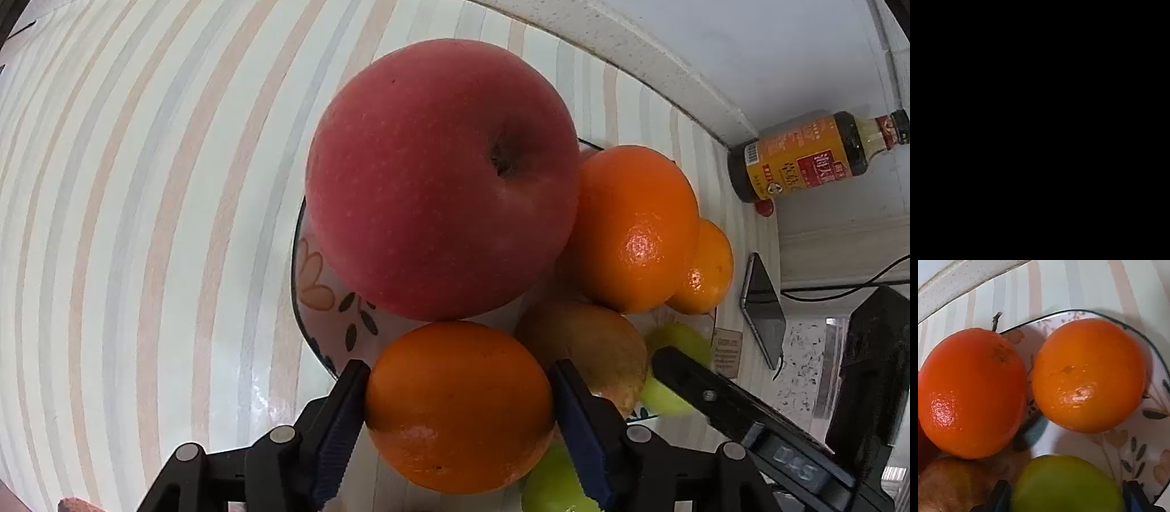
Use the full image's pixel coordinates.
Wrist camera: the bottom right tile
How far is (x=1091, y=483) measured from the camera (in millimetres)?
91

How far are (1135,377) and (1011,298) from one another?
0.171 m

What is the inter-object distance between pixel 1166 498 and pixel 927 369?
0.557 feet

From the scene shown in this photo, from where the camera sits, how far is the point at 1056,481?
92 mm

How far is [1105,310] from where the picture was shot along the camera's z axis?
0.571 ft

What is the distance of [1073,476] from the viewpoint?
92 mm

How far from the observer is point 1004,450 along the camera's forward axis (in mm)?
170

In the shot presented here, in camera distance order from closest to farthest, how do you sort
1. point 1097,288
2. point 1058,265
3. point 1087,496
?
point 1087,496, point 1097,288, point 1058,265

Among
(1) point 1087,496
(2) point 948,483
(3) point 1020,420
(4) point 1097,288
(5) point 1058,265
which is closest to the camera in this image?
(1) point 1087,496

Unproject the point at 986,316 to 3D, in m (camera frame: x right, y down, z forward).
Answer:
(-0.062, -0.076, 0.235)

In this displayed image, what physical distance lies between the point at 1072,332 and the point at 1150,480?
0.090 meters

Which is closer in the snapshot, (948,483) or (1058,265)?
(948,483)

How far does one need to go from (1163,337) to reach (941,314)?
0.270 meters

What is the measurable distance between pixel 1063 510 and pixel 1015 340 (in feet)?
0.418

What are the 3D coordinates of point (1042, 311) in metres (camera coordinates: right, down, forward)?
(-0.003, -0.068, 0.202)

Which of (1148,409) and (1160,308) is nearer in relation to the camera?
(1148,409)

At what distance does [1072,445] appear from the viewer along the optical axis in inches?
5.81

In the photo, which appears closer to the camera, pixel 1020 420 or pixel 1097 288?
pixel 1020 420

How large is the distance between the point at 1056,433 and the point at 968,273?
218 mm

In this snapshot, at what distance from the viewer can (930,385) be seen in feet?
0.397

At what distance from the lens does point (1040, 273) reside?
0.218 metres

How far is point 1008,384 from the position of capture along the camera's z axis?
127mm

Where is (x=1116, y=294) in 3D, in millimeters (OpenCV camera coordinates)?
(58, -79, 174)
